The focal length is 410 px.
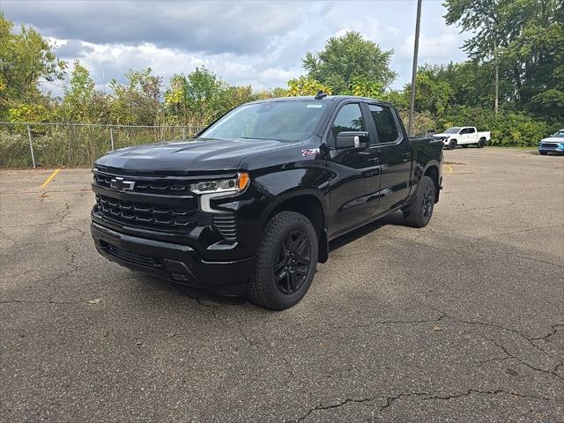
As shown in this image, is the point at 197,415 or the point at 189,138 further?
the point at 189,138

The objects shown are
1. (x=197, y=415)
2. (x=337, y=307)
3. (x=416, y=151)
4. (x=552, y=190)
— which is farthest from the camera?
(x=552, y=190)

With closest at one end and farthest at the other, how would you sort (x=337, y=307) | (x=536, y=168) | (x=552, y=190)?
(x=337, y=307)
(x=552, y=190)
(x=536, y=168)

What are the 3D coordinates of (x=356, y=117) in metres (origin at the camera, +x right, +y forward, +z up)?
(0.83, 4.58, 1.05)

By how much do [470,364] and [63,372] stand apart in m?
2.69

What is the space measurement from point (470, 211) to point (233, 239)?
635 cm

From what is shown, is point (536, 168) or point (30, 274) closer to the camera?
point (30, 274)

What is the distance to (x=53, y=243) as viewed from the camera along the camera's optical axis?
5449 millimetres

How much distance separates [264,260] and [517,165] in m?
19.4

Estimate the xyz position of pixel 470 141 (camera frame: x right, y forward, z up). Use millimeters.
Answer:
(15469, 33625, 5760)

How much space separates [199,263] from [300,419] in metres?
1.22

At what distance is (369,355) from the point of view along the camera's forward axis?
113 inches

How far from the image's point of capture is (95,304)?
362cm

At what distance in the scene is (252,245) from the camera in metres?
3.05

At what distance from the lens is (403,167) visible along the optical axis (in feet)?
17.5

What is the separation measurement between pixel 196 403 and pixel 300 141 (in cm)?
228

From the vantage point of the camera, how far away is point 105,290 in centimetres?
392

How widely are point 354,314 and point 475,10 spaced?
5458 centimetres

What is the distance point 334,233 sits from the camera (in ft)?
13.4

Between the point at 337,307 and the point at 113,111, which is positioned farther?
the point at 113,111

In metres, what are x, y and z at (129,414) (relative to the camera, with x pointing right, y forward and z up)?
(-0.85, 2.28, -1.13)

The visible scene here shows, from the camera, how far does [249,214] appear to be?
9.75ft

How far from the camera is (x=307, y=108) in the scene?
423 cm
